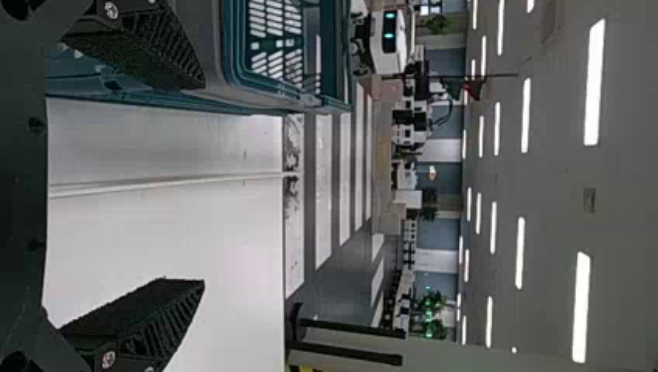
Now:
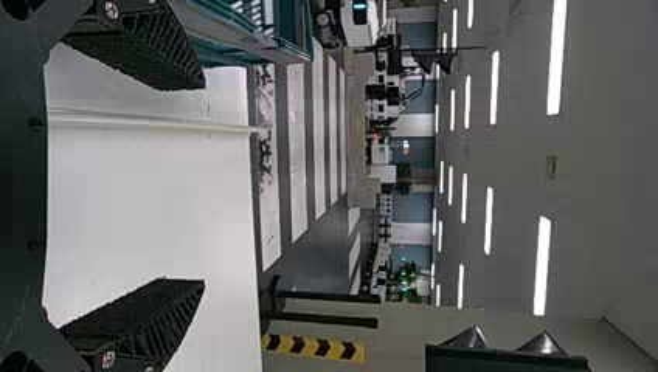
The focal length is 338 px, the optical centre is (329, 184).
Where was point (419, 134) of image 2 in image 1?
[446, 159]
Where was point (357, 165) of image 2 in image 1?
[382, 189]
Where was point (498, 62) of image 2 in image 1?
[530, 89]
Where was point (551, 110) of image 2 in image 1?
[588, 141]
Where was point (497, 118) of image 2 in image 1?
[529, 146]
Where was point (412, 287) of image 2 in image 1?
[436, 318]
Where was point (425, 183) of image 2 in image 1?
[452, 210]
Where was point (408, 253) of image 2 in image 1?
[433, 281]
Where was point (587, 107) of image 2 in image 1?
[630, 139]
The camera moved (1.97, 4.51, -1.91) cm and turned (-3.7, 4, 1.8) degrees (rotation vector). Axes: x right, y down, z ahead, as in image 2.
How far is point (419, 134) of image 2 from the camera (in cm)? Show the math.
Match in image 1: (446, 159)
Lens distortion: small
With the camera's turn undone = (446, 159) rotated by (3.7, -4, -1.8) degrees = (420, 134)
Parallax in x = 420 - 419 = 1 px, too small to triangulate
Estimated depth ~ 1298.9 cm
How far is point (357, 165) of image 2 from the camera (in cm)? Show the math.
Match in image 1: (382, 189)
Lens distortion: small
With the camera's turn undone = (382, 189) rotated by (3.7, -4, -1.8) degrees = (358, 166)
Parallax in x = 358 - 357 = 1 px, too small to triangulate
Estimated depth ~ 717.1 cm
